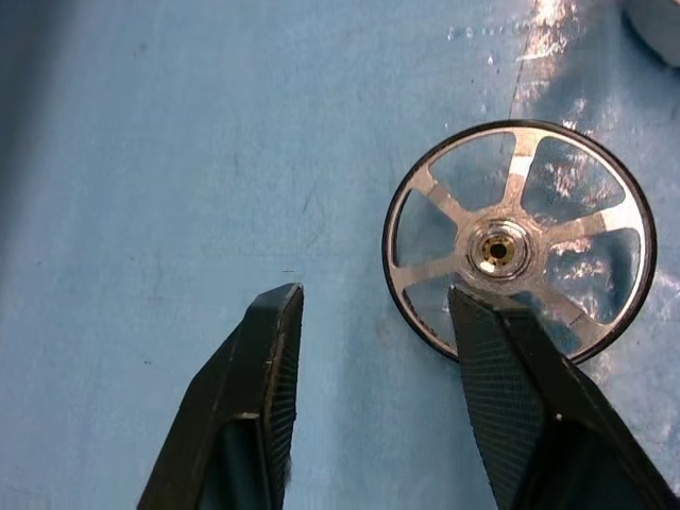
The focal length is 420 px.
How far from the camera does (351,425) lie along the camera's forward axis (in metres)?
0.167

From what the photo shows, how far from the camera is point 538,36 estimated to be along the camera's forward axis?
166 millimetres

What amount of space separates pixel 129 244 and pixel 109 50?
0.146 meters

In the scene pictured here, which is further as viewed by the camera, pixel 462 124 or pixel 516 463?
pixel 462 124

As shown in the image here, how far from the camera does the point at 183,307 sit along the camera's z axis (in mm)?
214

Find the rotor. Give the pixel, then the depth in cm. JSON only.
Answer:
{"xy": [517, 241], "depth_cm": 13.7}

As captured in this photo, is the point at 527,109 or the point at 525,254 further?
the point at 527,109

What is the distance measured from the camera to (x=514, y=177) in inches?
5.71

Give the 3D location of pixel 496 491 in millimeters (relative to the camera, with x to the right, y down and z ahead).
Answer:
(29, 43, 76)

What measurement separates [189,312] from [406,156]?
13.1 centimetres

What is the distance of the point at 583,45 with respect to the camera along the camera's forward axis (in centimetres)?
15.9

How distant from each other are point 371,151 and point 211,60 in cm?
12.3

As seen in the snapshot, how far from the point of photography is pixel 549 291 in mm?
135

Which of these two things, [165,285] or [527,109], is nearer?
[527,109]

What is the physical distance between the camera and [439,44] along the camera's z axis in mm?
182

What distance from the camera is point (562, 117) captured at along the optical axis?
0.509 ft

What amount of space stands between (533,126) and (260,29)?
15.9cm

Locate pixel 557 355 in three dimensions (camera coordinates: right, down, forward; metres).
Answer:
(0.037, 0.017, 0.070)
